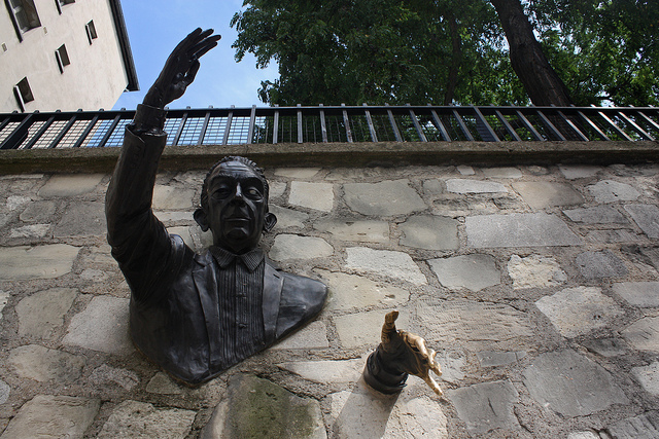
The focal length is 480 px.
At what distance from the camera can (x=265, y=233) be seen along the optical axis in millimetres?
2393

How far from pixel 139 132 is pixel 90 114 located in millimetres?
2494

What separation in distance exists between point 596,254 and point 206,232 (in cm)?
200

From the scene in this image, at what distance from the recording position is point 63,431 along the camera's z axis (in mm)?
1623

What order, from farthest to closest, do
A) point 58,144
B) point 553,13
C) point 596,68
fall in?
point 596,68
point 553,13
point 58,144

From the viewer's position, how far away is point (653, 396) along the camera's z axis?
1835 mm

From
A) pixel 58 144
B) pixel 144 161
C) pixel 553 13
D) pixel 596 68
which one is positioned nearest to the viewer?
pixel 144 161

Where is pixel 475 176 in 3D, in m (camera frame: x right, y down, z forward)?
(0.89, -0.27, 2.93)

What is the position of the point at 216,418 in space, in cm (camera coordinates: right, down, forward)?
(-39, 70, 167)

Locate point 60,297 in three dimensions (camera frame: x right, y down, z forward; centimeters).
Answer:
(-118, 34, 209)

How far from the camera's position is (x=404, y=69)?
6.73m

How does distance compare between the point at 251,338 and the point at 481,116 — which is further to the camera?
the point at 481,116

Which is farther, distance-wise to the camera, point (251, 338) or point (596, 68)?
point (596, 68)

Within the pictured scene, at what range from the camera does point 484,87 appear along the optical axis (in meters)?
9.07

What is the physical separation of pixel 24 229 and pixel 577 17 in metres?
7.60

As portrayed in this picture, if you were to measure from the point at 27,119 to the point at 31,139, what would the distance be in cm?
40

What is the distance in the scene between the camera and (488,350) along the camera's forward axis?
76.9 inches

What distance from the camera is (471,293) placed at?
7.11 feet

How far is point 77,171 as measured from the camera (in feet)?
9.43

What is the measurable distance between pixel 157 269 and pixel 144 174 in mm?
426

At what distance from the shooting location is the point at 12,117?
12.3ft

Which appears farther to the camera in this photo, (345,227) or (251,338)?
(345,227)

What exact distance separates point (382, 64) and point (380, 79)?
211 mm
